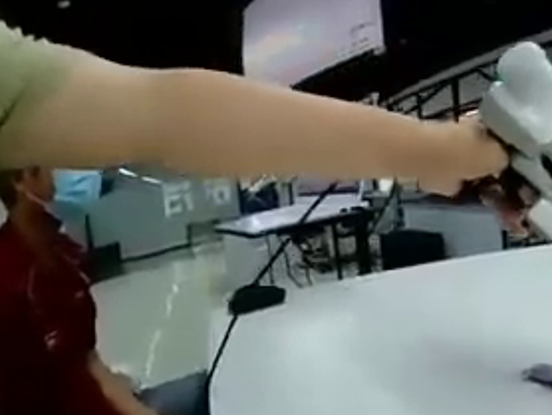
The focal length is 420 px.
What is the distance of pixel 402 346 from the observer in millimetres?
406

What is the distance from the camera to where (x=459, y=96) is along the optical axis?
444.8 centimetres

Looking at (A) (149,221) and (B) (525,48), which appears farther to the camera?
(A) (149,221)

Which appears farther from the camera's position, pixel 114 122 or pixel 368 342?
pixel 368 342

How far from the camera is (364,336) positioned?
0.454m

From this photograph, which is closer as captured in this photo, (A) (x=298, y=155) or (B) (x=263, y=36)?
(A) (x=298, y=155)

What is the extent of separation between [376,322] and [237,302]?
256 mm

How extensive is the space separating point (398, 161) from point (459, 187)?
0.060 metres

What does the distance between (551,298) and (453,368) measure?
25.0 cm

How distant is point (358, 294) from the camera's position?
0.640 metres

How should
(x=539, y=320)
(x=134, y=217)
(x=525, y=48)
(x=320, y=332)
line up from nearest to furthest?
(x=525, y=48), (x=539, y=320), (x=320, y=332), (x=134, y=217)

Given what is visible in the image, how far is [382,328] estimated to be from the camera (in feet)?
1.545

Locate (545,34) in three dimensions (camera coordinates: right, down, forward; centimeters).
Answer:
(231.3, -187.8, 323.5)

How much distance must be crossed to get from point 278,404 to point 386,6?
689mm

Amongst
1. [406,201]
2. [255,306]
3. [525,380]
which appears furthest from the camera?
[406,201]

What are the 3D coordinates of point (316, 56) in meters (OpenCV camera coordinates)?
(0.063, -0.336, 0.891)

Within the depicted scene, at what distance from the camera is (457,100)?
4.435 metres

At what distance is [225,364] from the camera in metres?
0.453

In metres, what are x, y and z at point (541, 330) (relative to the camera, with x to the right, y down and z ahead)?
(0.283, 0.127, 0.369)

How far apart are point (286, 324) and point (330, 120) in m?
0.323

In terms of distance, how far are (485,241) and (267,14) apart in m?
1.850

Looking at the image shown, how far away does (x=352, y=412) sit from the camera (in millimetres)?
295

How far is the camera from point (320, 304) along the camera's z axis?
625mm
